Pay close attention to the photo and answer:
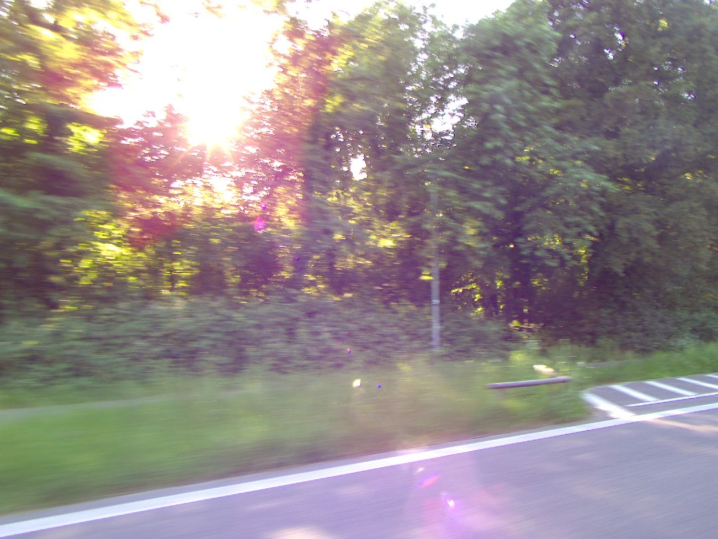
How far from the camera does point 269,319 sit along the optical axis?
13673 mm

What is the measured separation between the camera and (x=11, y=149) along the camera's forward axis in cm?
1395

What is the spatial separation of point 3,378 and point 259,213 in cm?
897

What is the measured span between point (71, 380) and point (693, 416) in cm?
1035

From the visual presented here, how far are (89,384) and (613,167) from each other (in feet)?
53.4

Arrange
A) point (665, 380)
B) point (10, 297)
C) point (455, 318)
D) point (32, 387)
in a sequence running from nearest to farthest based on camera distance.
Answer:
point (32, 387) < point (10, 297) < point (665, 380) < point (455, 318)

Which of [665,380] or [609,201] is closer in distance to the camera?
[665,380]

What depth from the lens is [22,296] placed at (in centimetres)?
1197

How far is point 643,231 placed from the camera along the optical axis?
17.7 m

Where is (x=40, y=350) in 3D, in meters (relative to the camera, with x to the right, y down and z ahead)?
(-6.30, 1.53, 10.23)

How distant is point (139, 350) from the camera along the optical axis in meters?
11.5

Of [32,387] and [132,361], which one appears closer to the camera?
[32,387]

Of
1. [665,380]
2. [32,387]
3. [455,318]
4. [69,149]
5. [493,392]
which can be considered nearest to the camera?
[493,392]

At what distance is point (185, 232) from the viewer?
591 inches

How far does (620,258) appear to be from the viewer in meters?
18.3

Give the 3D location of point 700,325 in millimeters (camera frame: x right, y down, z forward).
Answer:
(15214, 2455, 25563)

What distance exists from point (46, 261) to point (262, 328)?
17.4 feet

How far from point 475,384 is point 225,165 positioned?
12.1 m

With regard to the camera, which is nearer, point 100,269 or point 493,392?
point 493,392

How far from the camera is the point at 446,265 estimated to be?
1887 cm

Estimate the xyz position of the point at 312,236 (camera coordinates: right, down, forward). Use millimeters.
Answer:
(-1332, -894, 15257)

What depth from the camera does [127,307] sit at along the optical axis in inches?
471

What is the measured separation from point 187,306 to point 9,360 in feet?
14.5
